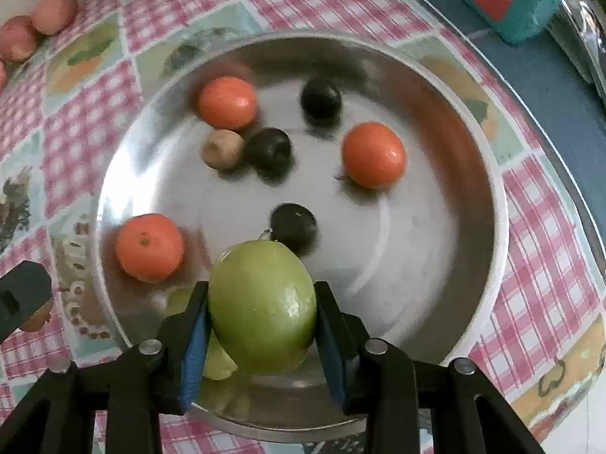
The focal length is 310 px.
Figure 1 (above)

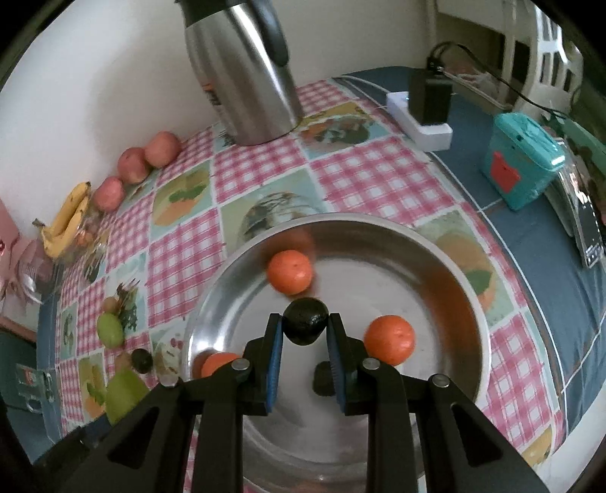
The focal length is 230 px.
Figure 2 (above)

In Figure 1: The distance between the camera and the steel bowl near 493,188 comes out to 11.8 centimeters.
